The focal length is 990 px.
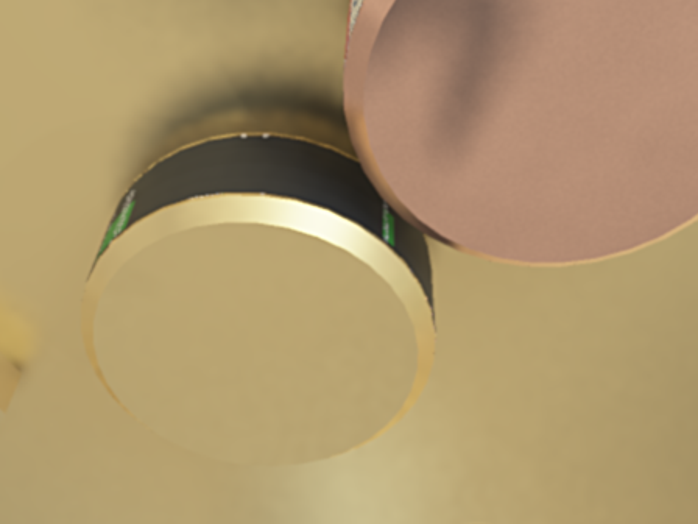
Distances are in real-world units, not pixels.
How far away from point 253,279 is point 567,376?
0.11 metres

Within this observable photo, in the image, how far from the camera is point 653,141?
0.20 metres

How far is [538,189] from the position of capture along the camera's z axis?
0.20m

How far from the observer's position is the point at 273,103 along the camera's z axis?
23.1 cm

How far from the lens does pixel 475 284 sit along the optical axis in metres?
0.26

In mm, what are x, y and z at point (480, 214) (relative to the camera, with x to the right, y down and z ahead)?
(27, -10, 206)

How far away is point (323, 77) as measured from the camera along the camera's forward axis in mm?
227

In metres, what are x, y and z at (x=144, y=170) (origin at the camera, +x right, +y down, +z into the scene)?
(-0.051, -0.023, 0.243)

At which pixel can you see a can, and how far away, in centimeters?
(260,303), 22.2 centimeters

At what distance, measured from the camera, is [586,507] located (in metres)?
0.31

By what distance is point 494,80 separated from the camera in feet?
0.62

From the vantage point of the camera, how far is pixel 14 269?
0.26 metres
